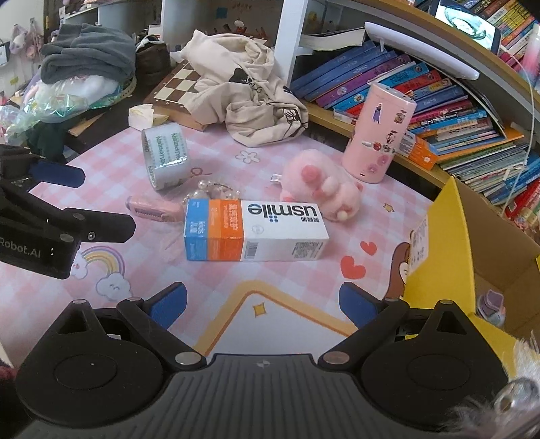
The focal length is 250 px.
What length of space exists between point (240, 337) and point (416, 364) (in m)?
0.18

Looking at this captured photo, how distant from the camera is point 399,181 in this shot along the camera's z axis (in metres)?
0.44

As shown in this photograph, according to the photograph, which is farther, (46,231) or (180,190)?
(180,190)

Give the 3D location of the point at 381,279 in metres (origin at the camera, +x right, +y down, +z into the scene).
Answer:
(0.146, 0.066, 0.277)

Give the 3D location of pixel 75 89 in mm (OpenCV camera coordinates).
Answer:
(-347, -252, 324)

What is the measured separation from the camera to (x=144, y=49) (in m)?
0.42

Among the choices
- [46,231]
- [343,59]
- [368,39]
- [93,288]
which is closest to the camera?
[46,231]

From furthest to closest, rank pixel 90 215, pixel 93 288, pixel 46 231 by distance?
pixel 93 288 → pixel 90 215 → pixel 46 231

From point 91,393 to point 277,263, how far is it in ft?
0.79

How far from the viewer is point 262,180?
36.4 centimetres

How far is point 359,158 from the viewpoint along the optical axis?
15.36 inches

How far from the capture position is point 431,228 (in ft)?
0.87

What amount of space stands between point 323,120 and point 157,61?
378 mm

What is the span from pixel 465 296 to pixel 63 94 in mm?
611

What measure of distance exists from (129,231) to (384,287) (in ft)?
0.89

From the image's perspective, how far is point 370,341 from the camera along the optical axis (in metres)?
0.06

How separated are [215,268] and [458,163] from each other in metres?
0.54

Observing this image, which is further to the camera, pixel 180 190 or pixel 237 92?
pixel 237 92

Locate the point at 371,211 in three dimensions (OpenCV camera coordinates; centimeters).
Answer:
(16.9, -2.1, 36.0)

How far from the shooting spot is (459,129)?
37.7 centimetres

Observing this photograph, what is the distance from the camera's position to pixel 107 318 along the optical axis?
0.232 ft

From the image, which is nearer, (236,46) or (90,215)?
(90,215)

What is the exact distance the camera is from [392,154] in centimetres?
37.0
